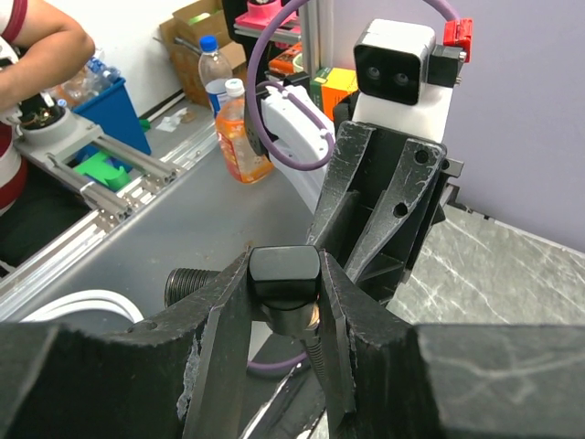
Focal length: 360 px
Compute the norm of the vector from the surface at (188, 89) to the surface at (101, 169). (in cm)
Answer: That's roughly 190.5 centimetres.
Of the surface at (188, 89) and the surface at (52, 412), which one is farther from the camera?
Answer: The surface at (188, 89) is farther.
How far into the scene is the surface at (352, 138), counting from the camera? (in cm)
Answer: Estimated at 22.0 centimetres.
Estimate how far the surface at (552, 198) lies from the surface at (126, 318) in the physical scene. (in cm)
Answer: Just about 71.5 centimetres.
From where this photo was taken, how far away is the surface at (195, 218)? (in cm)
Answer: Roughly 69.7 centimetres.
